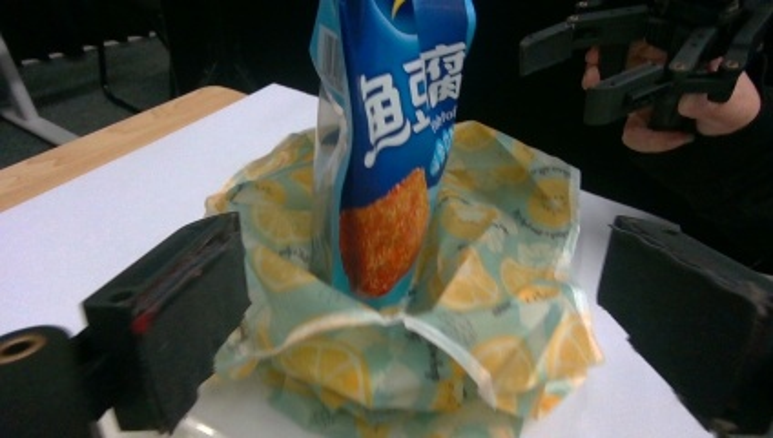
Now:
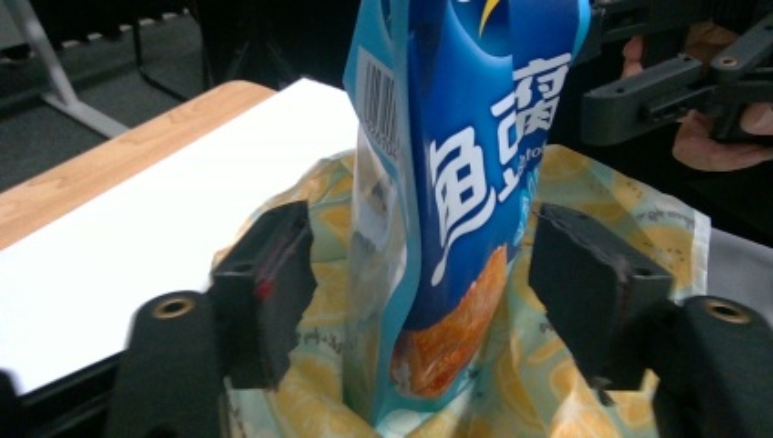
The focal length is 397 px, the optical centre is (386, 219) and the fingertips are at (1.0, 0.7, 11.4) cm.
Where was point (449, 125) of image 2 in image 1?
[373, 68]
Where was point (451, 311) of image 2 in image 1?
[381, 196]
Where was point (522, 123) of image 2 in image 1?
[435, 91]
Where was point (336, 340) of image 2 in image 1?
[304, 254]
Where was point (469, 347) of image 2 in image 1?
[402, 250]
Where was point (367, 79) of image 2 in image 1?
[324, 46]
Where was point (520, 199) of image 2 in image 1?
[436, 143]
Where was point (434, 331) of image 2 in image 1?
[371, 212]
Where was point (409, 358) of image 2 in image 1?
[354, 240]
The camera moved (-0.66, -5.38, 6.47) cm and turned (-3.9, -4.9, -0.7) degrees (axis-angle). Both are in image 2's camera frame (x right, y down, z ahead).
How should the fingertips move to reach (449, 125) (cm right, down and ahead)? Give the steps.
In image 1: (373, 68)
Lens distortion: small
Without the rotation = (373, 68) rotated by (3.9, 4.9, 0.7) degrees = (409, 36)
Disparity in y = 36 - 125 = -89 px
Pixels from centre = 36 - 219 = -183 px
Depth = (focal length · move down - pixels from centre · move ahead) / disparity = (397 · (-5.38) - (-183) · 6.47) / (-89) = (-2135.86 - (-1184.01)) / (-89) = -951.85 / (-89) = 10.7 cm
Right of the camera = (x - centre x) · depth / focal length = (449 - 386) · 10.7 / 397 = 1.7 cm
Down from the camera = (y - centre y) · depth / focal length = (125 - 219) · 10.7 / 397 = -2.5 cm
Offset = (right, down, depth) - fingertips = (1.7, -2.5, 10.7) - (1.0, 0.7, 11.4) = (0.7, -3.2, -0.7) cm
Is that point where the fingertips would close? no
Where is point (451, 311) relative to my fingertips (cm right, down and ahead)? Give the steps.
In image 1: (381, 196)
Lens distortion: small
Without the rotation = (381, 196) rotated by (3.9, 4.9, 0.7) degrees = (416, 169)
Disparity in y = 169 - 311 = -142 px
Pixels from centre = 169 - 219 = -50 px
Depth = (focal length · move down - pixels from centre · move ahead) / disparity = (397 · (-5.38) - (-50) · 6.47) / (-142) = (-2135.86 - (-323.5)) / (-142) = -1812.36 / (-142) = 12.8 cm
Right of the camera = (x - centre x) · depth / focal length = (451 - 386) · 12.8 / 397 = 2.1 cm
Down from the camera = (y - centre y) · depth / focal length = (311 - 219) · 12.8 / 397 = 3.0 cm
Offset = (right, down, depth) - fingertips = (2.1, 3.0, 12.8) - (1.0, 0.7, 11.4) = (1.1, 2.3, 1.4) cm
Is that point where the fingertips would close? no
